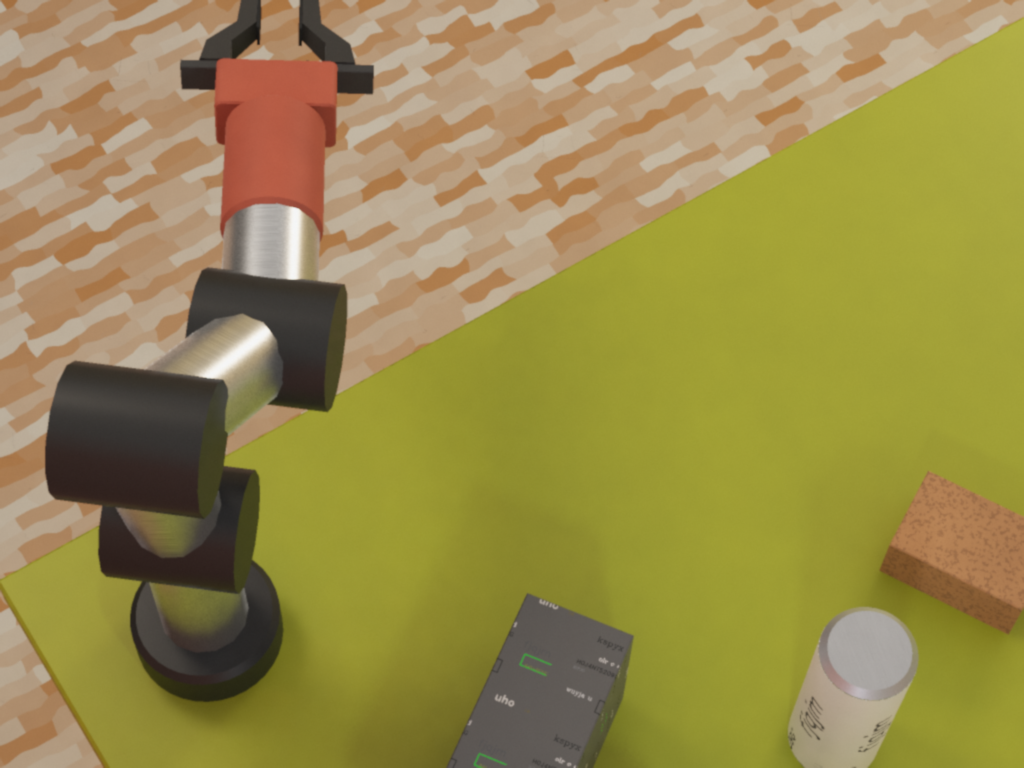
Input: please estimate depth for the can near column 852, row 689
[A] 1.13 metres
[B] 1.73 metres
Output: [A] 1.13 metres
Input: Estimate how far from the lens the box near column 961, row 552 is.
[A] 2.57 metres
[B] 1.28 metres
Output: [B] 1.28 metres
Input: Depth to the point at column 1, row 194, please.
[A] 2.28 metres
[B] 1.60 metres
[C] 1.13 metres
[D] 3.25 metres
Output: [A] 2.28 metres
Input: What's the length of the vector from the box near column 961, row 552 to the can near column 852, row 689?
[A] 0.18 metres
[B] 0.29 metres
Output: [A] 0.18 metres
Input: What's the z-distance of the point at column 507, row 382 from the camera?
[A] 0.73 metres
[B] 0.39 metres
[C] 1.37 metres
Output: [C] 1.37 metres
Input: Can you tell how far the point at column 318, row 465 is from the camera?
[A] 0.87 metres
[B] 1.34 metres
[C] 0.56 metres
Output: [B] 1.34 metres
Input: Could you estimate how far the point at column 815, row 568 is from the camera?
[A] 1.31 metres
[B] 2.56 metres
Output: [A] 1.31 metres
